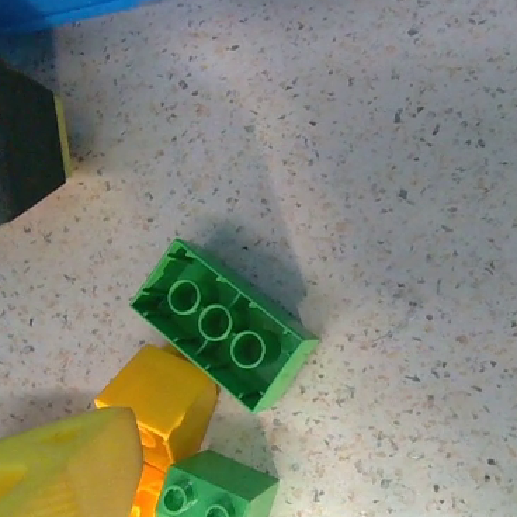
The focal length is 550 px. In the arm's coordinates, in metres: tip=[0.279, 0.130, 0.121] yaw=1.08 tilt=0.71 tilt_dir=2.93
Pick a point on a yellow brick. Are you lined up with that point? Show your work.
Yellow brick: at (172, 395)
Where the gripper would land if lowered straight down: (418, 393)
Error right in the image ~ -0.086 m
Error up in the image ~ -0.001 m
Image right, in the arm's axes = (cos(yaw), sin(yaw)) = (cos(1.08), sin(1.08)) = (0.471, 0.882)
Image up, in the arm's axes = (-sin(yaw), cos(yaw)) = (-0.882, 0.471)
Move = error right * image right + error up * image up = -0.086 * (0.471, 0.882) + (-0.001) * (-0.882, 0.471) = (-0.040, -0.076) m
New position = tip + move = (0.279, 0.130) + (-0.040, -0.076) = (0.239, 0.054) m
Length of the move = sqrt((-0.040)**2 + (-0.076)**2) = 0.086 m
Lined up (within 0.02 m)? 0.086 >= 0.02, so no
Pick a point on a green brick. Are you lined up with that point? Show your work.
Green brick: at (218, 321)
Where the gripper would land if lowered straight down: (418, 393)
Error right in the image ~ -0.073 m
Error up in the image ~ 0.026 m
Image right, in the arm's axes = (cos(yaw), sin(yaw)) = (cos(1.08), sin(1.08)) = (0.471, 0.882)
Image up, in the arm's axes = (-sin(yaw), cos(yaw)) = (-0.882, 0.471)
Move = error right * image right + error up * image up = -0.073 * (0.471, 0.882) + 0.026 * (-0.882, 0.471) = (-0.057, -0.052) m
New position = tip + move = (0.279, 0.130) + (-0.057, -0.052) = (0.222, 0.078) m
Length of the move = sqrt((-0.057)**2 + (-0.052)**2) = 0.077 m
Lined up (within 0.02 m)? 0.077 >= 0.02, so no
